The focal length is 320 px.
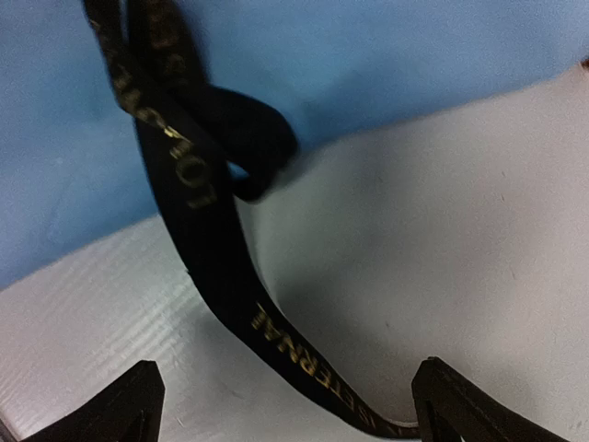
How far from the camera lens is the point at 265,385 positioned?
4.96 inches

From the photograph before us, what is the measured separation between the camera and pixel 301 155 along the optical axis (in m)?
0.133

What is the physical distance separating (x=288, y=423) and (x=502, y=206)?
0.150m

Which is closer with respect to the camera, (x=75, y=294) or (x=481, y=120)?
(x=75, y=294)

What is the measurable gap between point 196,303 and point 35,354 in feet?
0.324

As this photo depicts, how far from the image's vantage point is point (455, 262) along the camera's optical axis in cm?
13.6

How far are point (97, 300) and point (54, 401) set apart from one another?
69 millimetres

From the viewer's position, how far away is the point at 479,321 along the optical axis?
135 mm

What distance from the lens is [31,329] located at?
118mm

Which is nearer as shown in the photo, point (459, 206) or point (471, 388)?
point (471, 388)

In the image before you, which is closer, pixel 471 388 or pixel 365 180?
pixel 471 388

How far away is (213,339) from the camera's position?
0.412 ft

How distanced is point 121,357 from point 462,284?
0.537 ft

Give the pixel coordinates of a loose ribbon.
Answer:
[212,249]

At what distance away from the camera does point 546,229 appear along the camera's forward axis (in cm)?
14.2

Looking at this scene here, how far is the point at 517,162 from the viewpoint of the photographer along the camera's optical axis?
142 millimetres

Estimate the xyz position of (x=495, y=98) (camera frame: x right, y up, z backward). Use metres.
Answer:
(0.117, 0.069, -0.144)

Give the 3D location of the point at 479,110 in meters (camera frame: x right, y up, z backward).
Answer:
(0.103, 0.059, -0.142)
